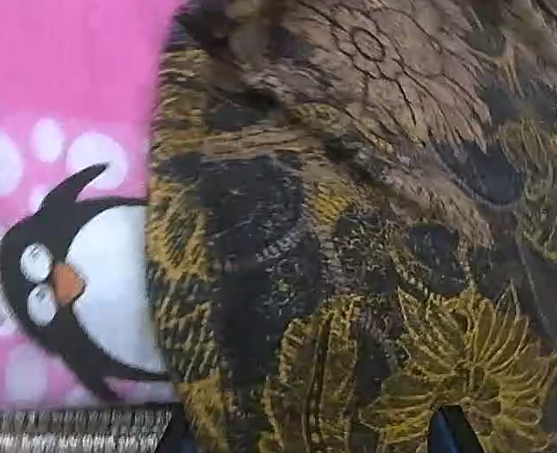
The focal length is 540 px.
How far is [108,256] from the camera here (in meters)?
0.107

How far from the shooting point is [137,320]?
10.8cm

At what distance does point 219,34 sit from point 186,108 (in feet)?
0.090

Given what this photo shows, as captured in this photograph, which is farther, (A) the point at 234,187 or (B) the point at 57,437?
(A) the point at 234,187

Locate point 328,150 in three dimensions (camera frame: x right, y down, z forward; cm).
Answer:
(1.5, -2.3, 16.0)

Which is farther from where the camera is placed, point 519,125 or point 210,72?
point 519,125

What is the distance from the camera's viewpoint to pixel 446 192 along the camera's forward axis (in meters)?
0.185

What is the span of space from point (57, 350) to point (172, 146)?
0.055 m

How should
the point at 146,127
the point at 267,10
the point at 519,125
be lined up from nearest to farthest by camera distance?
the point at 146,127, the point at 267,10, the point at 519,125

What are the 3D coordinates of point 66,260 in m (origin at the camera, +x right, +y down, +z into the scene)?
(-0.042, 0.006, 0.102)

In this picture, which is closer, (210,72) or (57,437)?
(57,437)

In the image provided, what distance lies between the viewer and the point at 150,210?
117 mm

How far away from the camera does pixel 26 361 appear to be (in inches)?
3.59

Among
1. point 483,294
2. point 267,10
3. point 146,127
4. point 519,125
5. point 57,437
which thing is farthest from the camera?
point 519,125

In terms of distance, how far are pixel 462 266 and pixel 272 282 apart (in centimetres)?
8.0

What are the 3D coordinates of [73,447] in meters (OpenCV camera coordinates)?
(-0.041, 0.042, 0.094)

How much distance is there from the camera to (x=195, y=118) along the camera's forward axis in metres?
0.134

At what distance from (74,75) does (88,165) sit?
0.023 m

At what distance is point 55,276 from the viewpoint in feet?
0.325

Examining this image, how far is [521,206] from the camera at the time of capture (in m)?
0.220

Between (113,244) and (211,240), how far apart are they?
0.024 meters

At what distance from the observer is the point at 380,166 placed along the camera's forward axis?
0.168 metres

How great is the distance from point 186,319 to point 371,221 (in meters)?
0.068
